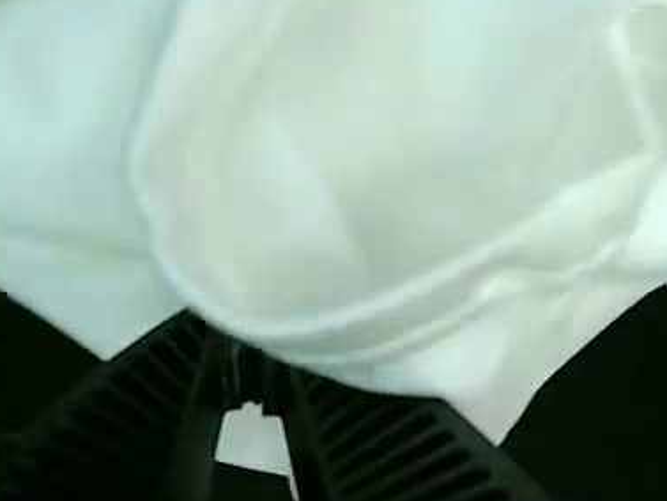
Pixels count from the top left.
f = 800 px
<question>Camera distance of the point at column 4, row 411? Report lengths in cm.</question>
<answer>20.6 cm</answer>
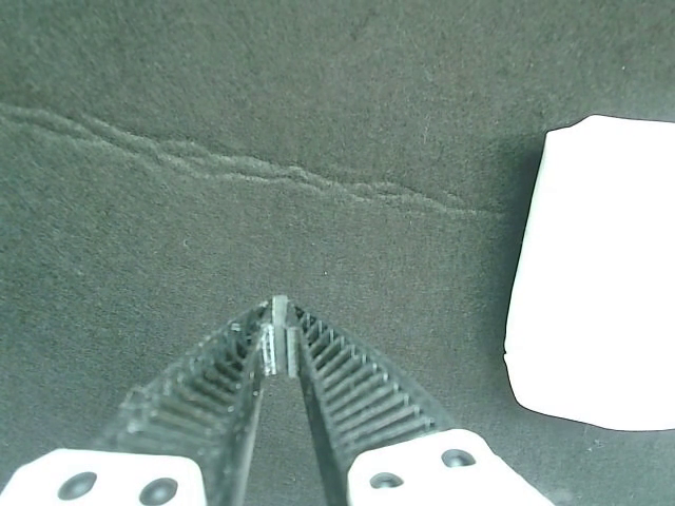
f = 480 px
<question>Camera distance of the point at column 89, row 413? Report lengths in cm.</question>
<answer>25.0 cm</answer>
